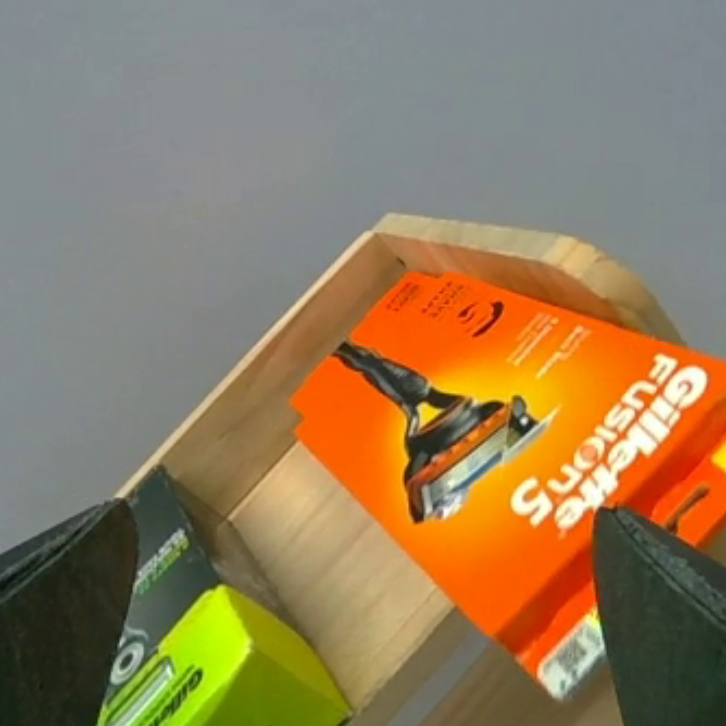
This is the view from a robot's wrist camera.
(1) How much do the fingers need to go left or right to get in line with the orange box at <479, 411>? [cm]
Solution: Something like 3 centimeters to the right.
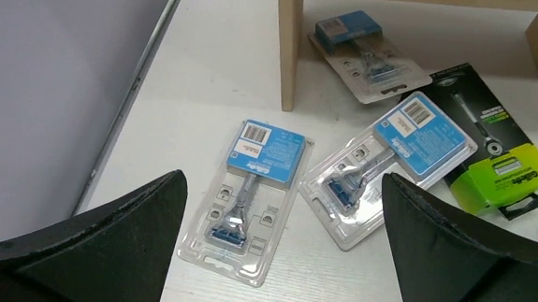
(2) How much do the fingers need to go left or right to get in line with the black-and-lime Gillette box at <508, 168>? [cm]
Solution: Something like 24 centimeters to the right.
